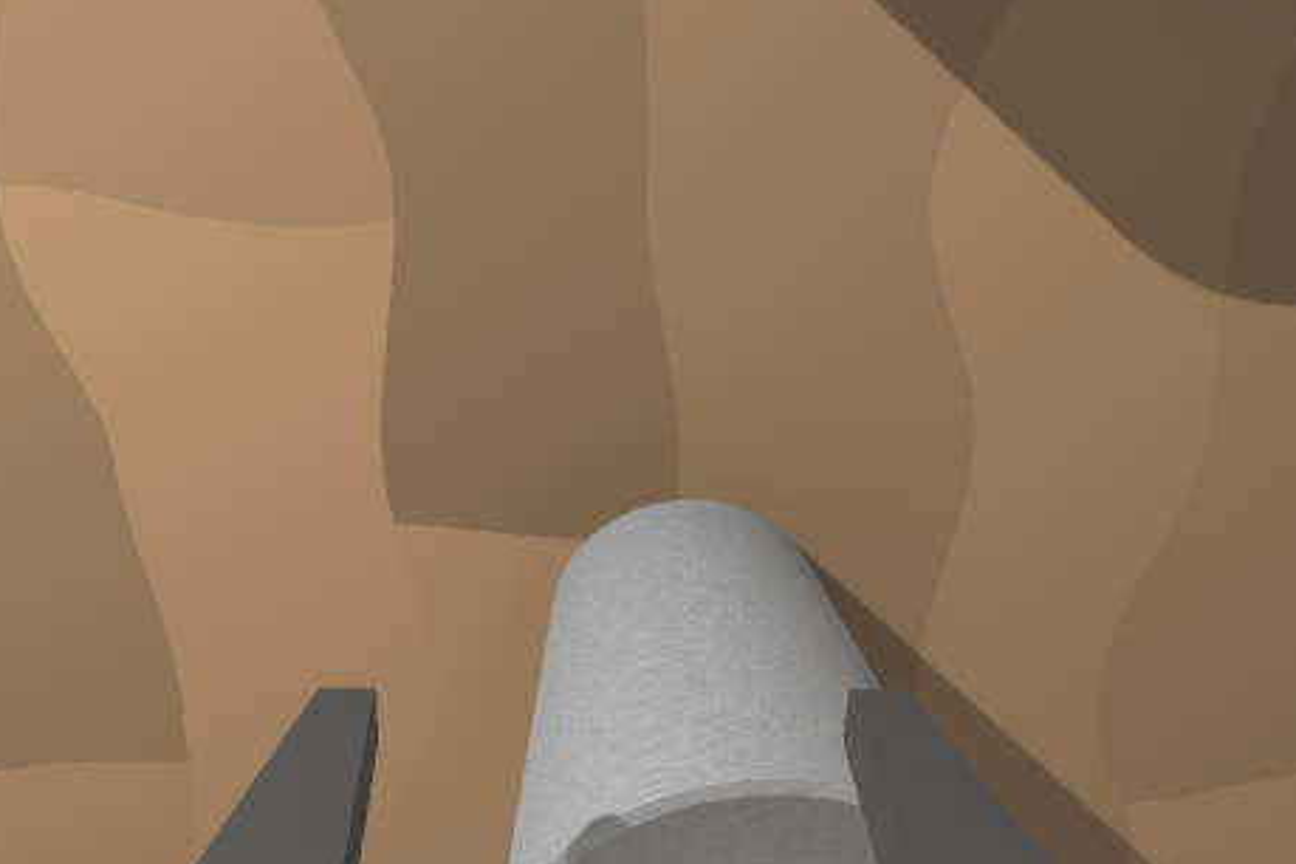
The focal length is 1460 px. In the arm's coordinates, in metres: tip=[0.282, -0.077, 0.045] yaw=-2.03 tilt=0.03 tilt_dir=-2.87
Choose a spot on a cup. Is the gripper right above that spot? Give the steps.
Cup: pixel (684, 715)
Going straight down, the gripper lands at: (574, 327)
Offset right in the image ≈ 0.016 m
Offset up in the image ≈ -0.031 m
Image right, in the arm's axes = (cos(yaw), sin(yaw)) = (cos(-2.03), sin(-2.03)) = (-0.443, -0.896)
Image up, in the arm's axes = (-sin(yaw), cos(yaw)) = (0.896, -0.443)
Move = offset right × image right + offset up × image up = 0.016 × (-0.443, -0.896) + (-0.031) × (0.896, -0.443) = (-0.035, -0.001) m
Goal = tip + move = (0.282, -0.077) + (-0.035, -0.001) = (0.247, -0.078) m
Length of the move = √((-0.035)² + (-0.001)²) = 0.035 m
Lined up (within 0.02 m)? 0.035 ≥ 0.02, so no
